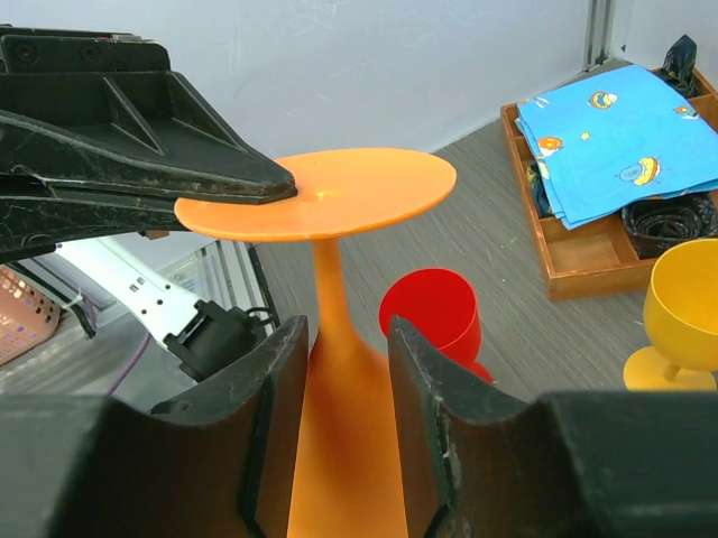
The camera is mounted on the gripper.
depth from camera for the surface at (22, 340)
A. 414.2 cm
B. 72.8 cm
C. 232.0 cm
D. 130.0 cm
B.
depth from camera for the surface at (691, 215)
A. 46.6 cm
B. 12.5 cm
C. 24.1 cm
A.
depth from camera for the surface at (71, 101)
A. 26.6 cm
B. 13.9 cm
B.
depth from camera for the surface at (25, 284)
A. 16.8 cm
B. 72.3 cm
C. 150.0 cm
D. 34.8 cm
B.
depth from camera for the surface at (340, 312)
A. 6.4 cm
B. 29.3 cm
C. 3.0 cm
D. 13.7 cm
D.
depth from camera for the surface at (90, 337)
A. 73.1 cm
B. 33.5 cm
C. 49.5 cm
A.
